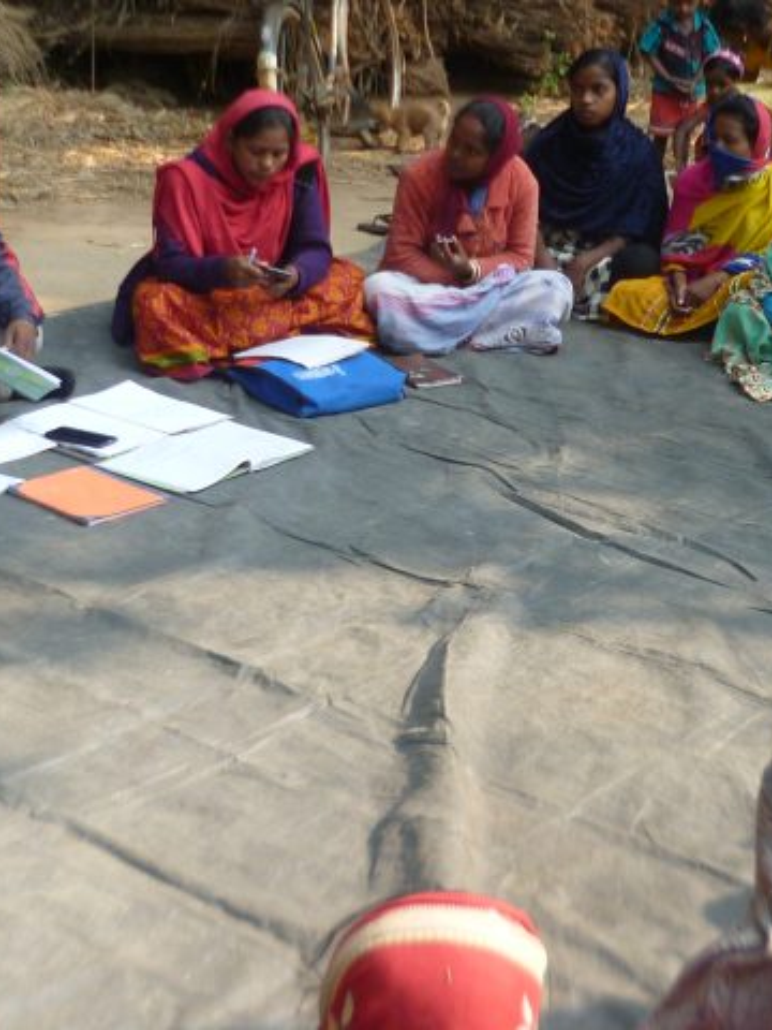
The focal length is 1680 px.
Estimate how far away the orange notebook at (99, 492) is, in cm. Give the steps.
Edge pixels: (15, 490), (165, 500)
Physical size ≈ 36.9 cm
Size in pixels = √((165 - 15)² + (500 - 490)²) = 150 px
Depth = focal length · physical size / size in pixels = 1680 · 36.9 / 150 = 413.3 cm
